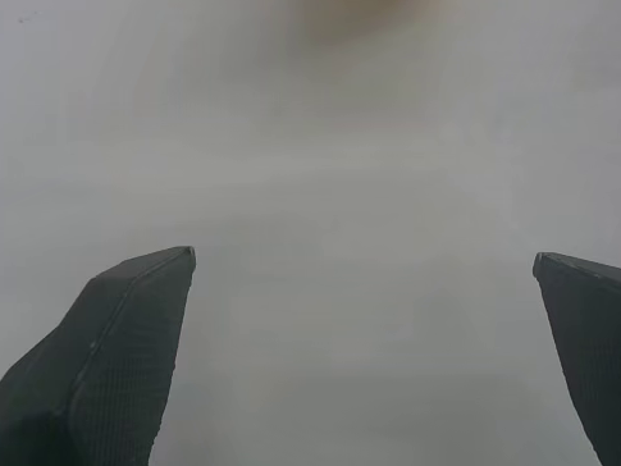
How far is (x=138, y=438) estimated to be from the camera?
72 mm

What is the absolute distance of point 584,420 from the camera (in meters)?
0.075

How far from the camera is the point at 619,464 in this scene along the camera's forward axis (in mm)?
67

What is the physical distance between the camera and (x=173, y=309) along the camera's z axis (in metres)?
0.089

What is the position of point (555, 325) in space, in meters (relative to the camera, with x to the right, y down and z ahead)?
(0.045, 0.017, 0.090)

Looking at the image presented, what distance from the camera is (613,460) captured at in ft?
0.223

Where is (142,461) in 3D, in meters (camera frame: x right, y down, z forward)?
(-0.024, 0.033, 0.072)

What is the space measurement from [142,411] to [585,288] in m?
0.070

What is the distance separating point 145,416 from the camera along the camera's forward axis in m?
0.073

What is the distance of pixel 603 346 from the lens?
0.244 feet

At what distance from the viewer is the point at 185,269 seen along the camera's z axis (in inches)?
3.80

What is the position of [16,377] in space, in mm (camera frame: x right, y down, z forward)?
(-35, 17, 61)

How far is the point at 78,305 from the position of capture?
71 mm

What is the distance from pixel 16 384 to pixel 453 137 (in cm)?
14.3
